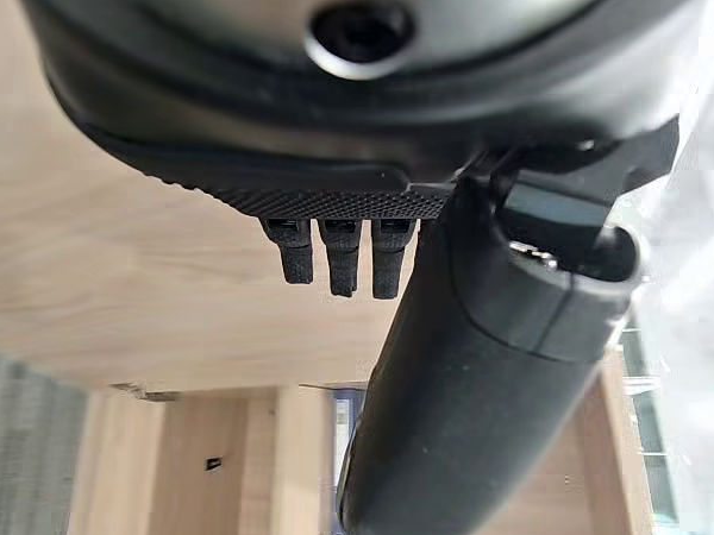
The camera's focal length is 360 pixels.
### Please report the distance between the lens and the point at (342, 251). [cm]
15.7 cm

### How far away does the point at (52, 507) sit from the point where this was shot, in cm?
55.1 cm

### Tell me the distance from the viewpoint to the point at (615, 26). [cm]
3.9 cm

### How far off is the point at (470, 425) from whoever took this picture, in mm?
63 mm

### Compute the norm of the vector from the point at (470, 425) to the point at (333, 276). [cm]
12.3 cm

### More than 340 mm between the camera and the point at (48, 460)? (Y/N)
Y

